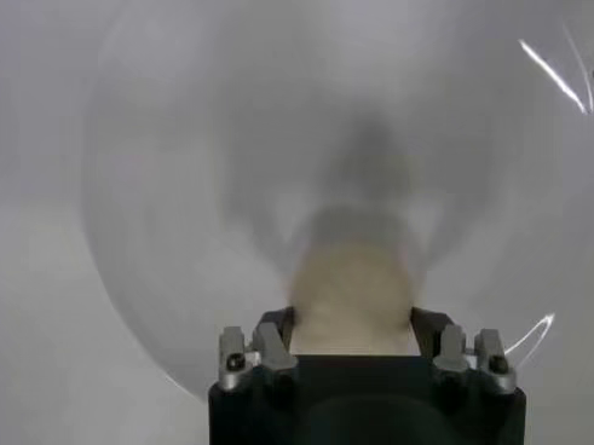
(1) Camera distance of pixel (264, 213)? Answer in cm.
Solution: 25.3
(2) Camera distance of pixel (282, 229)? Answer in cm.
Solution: 25.4
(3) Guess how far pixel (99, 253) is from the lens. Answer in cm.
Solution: 25.4
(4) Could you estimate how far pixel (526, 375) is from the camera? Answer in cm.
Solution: 26.1
